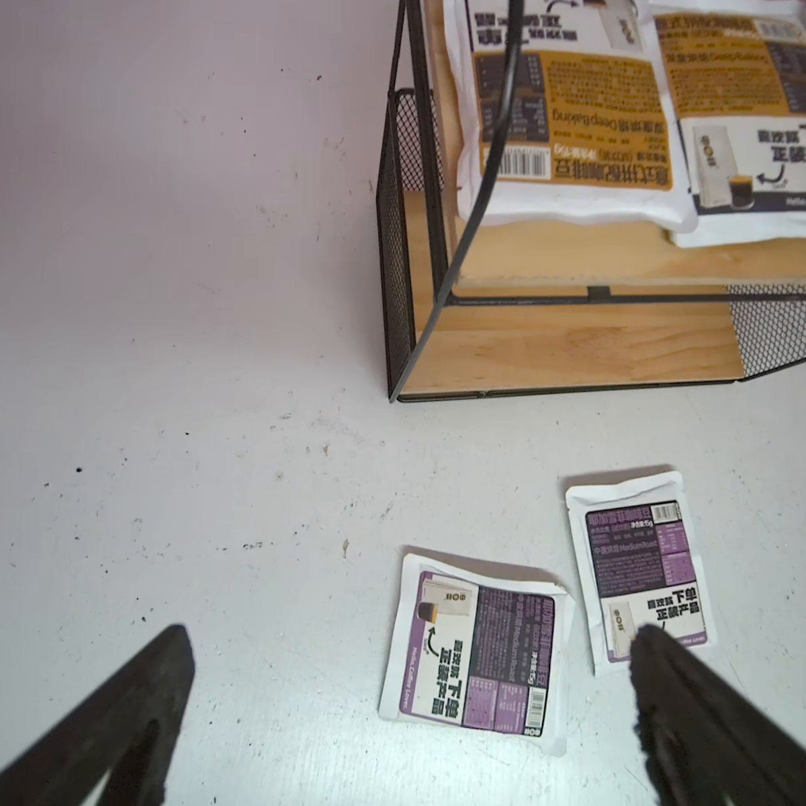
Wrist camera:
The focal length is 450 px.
the bag near column 592, row 166 left/right from fingers = 71 mm right
in-hand camera vertical offset from the gripper's centerline to the bag near column 592, row 166 = 84 mm up
remaining stroke from the jaw tips to the bag near column 592, row 166 = 132 mm
